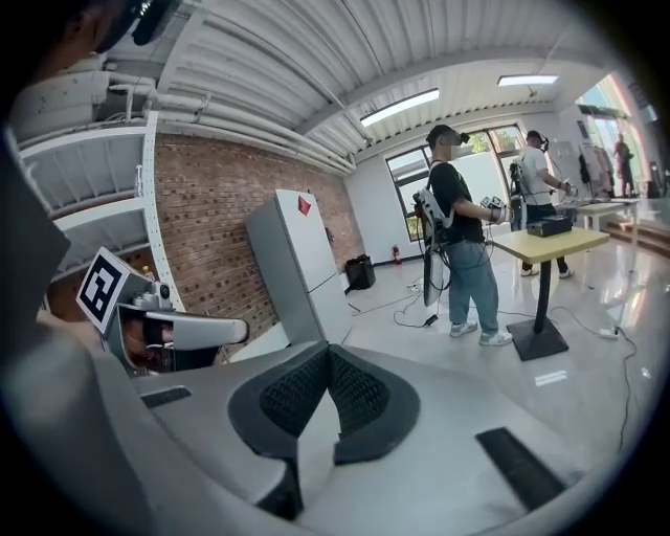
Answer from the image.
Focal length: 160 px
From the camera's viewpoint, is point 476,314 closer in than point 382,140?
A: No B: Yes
B
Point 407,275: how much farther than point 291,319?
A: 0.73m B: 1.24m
B
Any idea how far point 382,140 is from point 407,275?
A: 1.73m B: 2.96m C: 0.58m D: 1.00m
B
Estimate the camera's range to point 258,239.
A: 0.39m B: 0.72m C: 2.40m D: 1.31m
D
